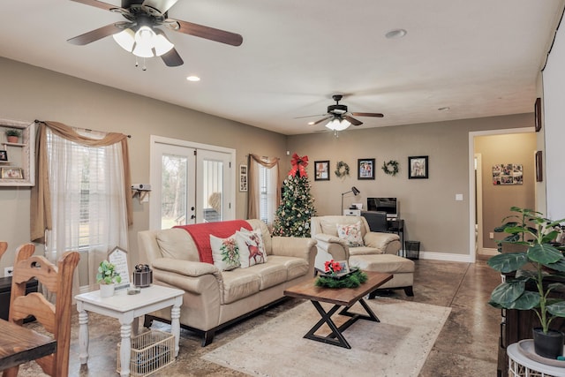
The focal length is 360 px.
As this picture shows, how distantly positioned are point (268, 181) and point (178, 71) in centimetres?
407

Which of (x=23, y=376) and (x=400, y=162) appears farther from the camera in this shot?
(x=400, y=162)

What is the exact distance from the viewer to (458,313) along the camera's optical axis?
3.75m

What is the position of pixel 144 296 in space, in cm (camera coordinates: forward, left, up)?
(266, 102, -79)

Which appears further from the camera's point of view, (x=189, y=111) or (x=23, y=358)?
(x=189, y=111)

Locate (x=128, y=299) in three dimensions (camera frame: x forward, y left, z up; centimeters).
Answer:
(256, 109, -79)

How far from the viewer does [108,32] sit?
8.03 feet

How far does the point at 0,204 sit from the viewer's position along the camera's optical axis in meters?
3.62

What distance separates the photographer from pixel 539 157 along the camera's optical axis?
12.7ft

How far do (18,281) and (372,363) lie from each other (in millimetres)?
2298

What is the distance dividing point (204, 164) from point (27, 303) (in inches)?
191

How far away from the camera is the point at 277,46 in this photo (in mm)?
3377

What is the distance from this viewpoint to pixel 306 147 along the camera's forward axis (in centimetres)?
834

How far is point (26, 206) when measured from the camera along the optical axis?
3820 mm

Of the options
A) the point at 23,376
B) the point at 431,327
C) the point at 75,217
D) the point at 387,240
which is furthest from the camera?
the point at 387,240

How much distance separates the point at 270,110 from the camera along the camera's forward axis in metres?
6.02

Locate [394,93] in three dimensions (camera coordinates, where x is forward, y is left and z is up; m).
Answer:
(4.92, -1.52, 1.30)

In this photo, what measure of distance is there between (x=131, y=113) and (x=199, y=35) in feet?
9.48

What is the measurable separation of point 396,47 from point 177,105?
350cm

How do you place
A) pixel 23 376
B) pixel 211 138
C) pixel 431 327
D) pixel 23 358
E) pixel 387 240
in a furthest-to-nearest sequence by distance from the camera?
1. pixel 211 138
2. pixel 387 240
3. pixel 431 327
4. pixel 23 376
5. pixel 23 358

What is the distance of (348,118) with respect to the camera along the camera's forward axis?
16.7 ft

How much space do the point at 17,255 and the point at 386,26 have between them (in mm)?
2934

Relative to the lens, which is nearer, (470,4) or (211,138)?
(470,4)
